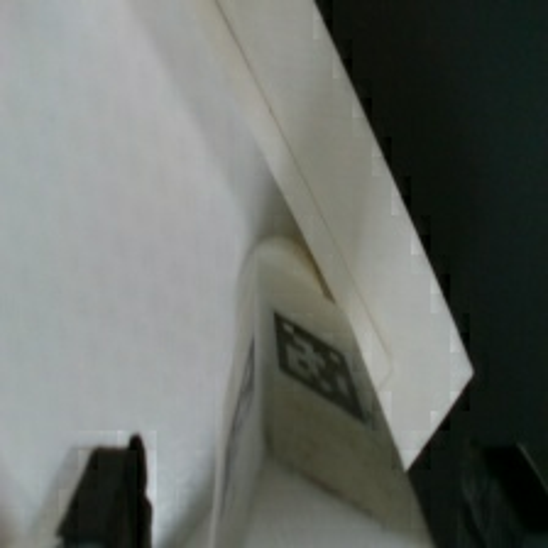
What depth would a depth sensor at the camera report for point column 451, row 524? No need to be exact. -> 173 mm
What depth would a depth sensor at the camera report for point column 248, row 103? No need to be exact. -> 112 mm
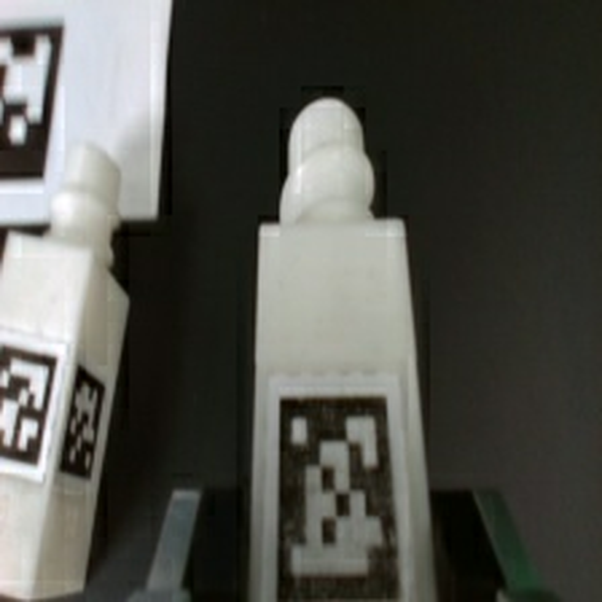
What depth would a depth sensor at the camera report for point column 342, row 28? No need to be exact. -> 193 mm
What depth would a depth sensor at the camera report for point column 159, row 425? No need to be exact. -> 159 mm
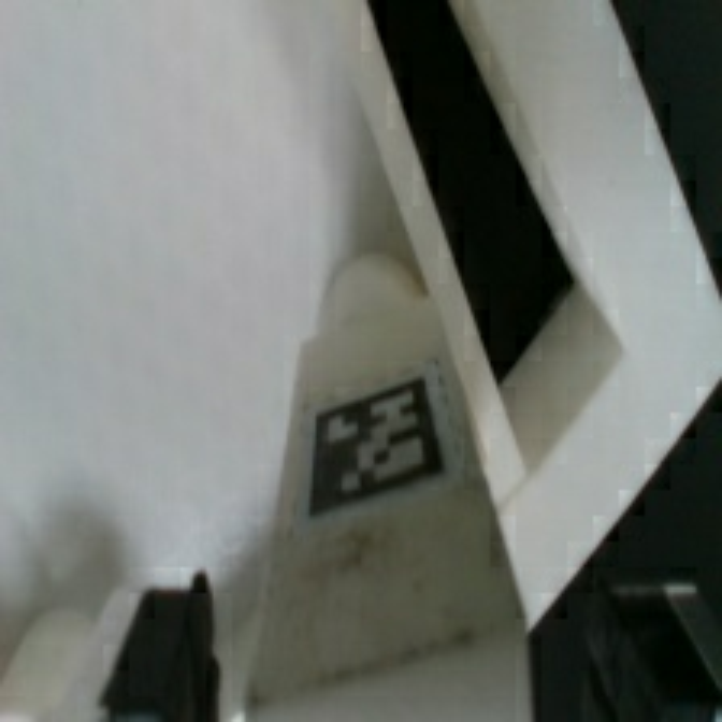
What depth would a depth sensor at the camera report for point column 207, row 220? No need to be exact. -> 135 mm
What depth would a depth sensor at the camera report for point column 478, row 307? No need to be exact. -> 140 mm
